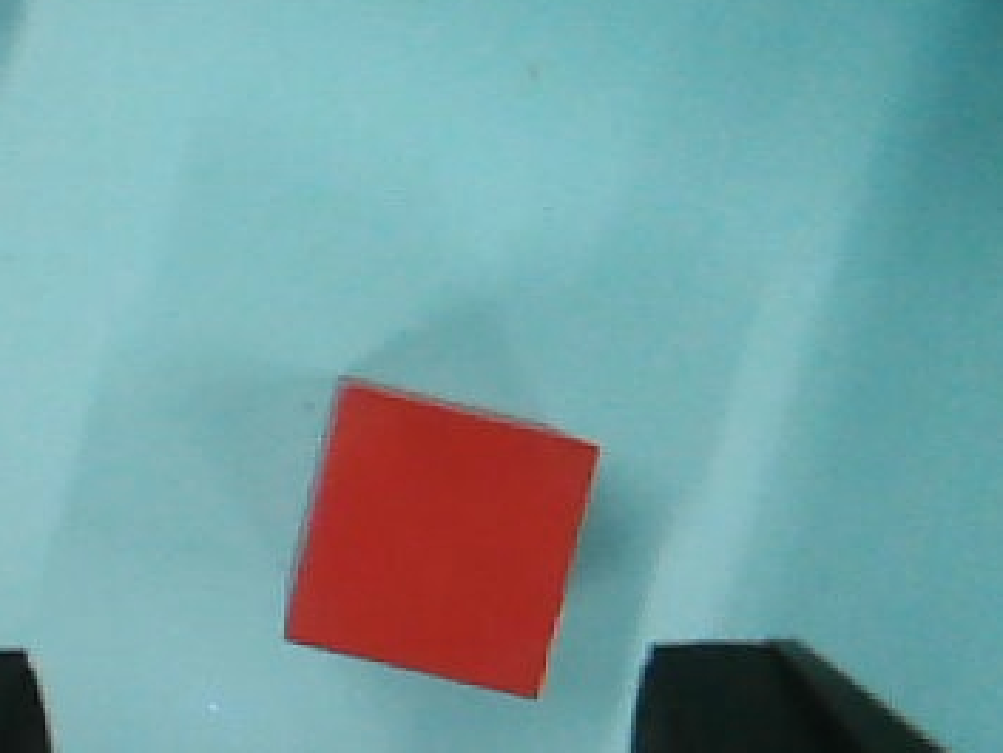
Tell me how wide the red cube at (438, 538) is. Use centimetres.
Approximately 3.4 cm.
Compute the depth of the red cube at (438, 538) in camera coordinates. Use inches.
Approximately 7.2 in.
